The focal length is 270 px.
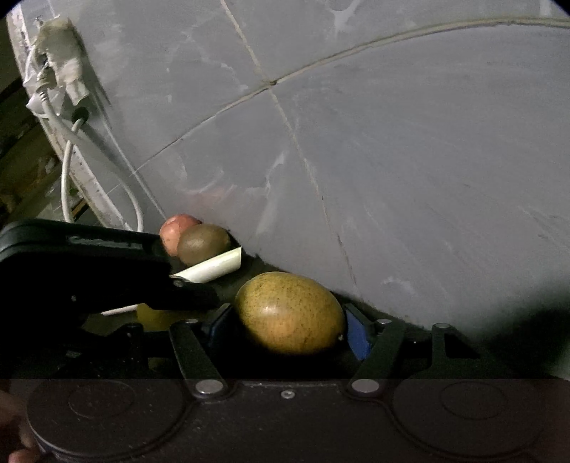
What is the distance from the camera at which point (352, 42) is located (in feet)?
0.203

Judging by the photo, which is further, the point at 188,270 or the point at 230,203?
the point at 188,270

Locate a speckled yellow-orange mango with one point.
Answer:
(290, 313)

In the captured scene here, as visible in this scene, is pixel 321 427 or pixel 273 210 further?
pixel 273 210

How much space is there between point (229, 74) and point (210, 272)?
0.615ft

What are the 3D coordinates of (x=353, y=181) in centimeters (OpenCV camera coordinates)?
(2.6, -2.7, 10.6)

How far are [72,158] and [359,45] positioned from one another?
691mm

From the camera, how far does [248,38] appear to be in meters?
0.085

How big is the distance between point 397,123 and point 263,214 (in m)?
0.130

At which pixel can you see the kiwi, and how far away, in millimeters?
(203, 244), 263 millimeters

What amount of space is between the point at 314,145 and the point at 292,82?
2.9 cm

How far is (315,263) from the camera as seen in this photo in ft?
0.600

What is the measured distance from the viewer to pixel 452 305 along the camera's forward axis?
0.107 metres

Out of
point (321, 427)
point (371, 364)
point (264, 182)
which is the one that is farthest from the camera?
point (264, 182)

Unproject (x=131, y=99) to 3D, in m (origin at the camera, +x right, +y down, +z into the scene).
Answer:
(-0.184, -0.172, 0.234)

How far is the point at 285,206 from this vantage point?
16.0 cm

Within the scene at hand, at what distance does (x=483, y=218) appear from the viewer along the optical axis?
0.070 meters

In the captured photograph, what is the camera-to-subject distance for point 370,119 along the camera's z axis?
0.079 m

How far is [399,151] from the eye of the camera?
0.262 feet
